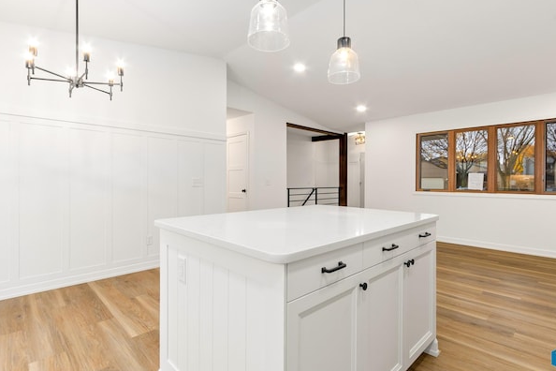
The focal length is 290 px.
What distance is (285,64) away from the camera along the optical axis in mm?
4408

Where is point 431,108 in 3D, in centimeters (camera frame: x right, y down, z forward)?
(277, -139, 518)

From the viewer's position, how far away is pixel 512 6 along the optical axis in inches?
110

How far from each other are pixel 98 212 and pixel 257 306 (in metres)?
3.13

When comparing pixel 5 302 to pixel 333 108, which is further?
pixel 333 108

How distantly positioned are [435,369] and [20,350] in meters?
2.68

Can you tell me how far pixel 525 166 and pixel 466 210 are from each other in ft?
3.51

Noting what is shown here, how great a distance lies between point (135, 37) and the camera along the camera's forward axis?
3.48 metres

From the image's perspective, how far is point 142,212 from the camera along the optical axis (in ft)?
12.2

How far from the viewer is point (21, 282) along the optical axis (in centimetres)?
293

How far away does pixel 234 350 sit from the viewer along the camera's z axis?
109cm

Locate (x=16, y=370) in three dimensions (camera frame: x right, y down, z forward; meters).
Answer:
(-1.57, 1.11, 1.74)

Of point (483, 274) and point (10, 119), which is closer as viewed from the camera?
point (10, 119)

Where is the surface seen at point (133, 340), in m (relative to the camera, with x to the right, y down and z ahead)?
(-1.03, 1.10, 2.06)

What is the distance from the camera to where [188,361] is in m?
1.34

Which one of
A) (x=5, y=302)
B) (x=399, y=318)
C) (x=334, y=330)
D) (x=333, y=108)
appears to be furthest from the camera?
(x=333, y=108)

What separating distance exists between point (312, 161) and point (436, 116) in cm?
408

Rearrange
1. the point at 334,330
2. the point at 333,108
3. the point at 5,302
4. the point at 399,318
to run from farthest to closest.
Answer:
the point at 333,108
the point at 5,302
the point at 399,318
the point at 334,330

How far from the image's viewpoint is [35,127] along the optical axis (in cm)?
299

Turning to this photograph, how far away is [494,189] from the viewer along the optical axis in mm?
4738

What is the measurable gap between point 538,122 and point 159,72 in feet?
18.1

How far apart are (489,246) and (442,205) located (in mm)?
971

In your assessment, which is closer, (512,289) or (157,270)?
(512,289)
